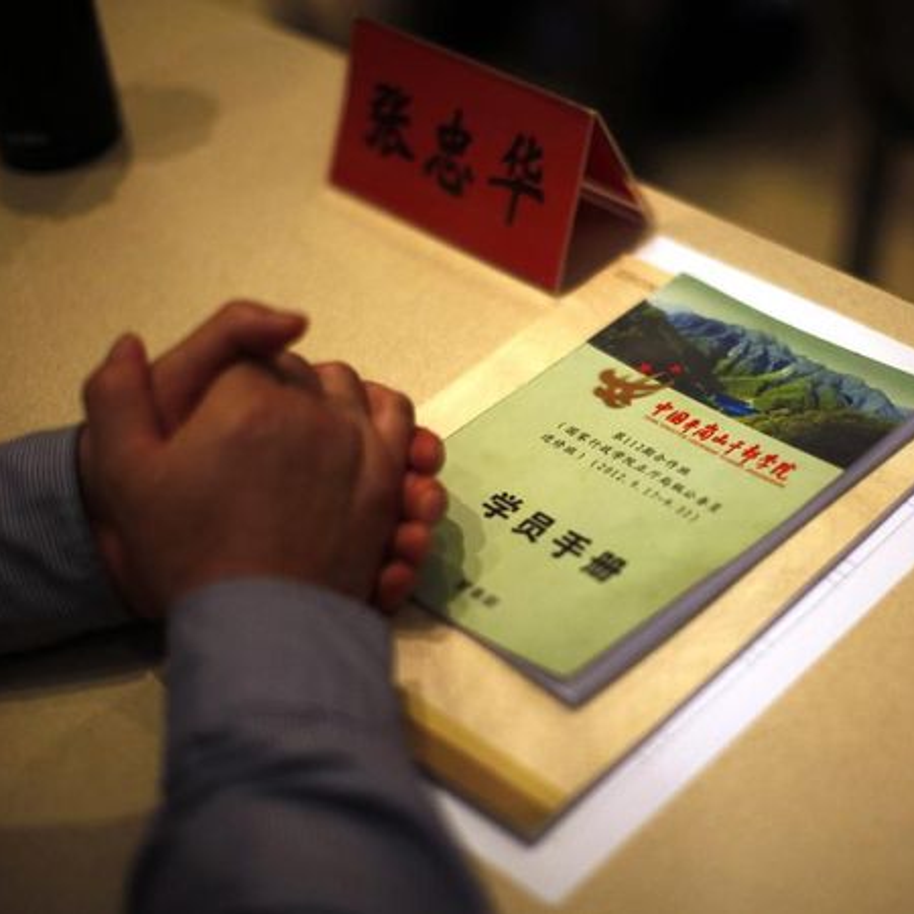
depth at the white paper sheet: 0.727 meters
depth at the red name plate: 0.898 meters
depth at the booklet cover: 0.771 meters
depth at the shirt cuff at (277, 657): 0.657 meters
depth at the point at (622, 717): 0.694 meters
